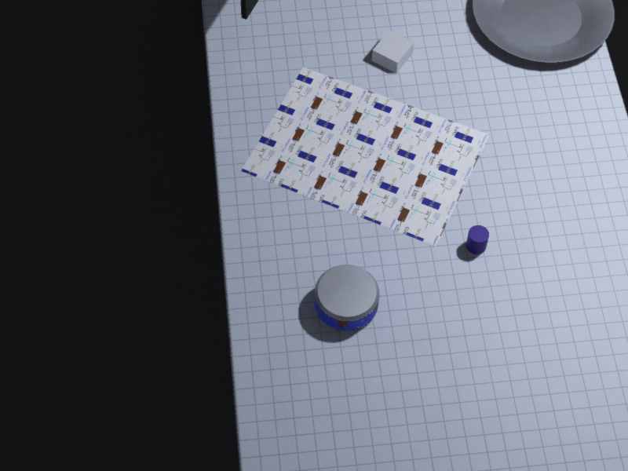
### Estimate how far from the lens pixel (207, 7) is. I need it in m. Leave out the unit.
1.99

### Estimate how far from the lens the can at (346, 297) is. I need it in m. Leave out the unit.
1.67

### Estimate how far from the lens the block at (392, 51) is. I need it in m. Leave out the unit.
1.91

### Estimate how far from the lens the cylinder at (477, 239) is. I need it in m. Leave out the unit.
1.73

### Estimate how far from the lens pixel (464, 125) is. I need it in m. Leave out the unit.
1.87

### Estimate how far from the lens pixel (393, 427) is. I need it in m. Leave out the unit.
1.62

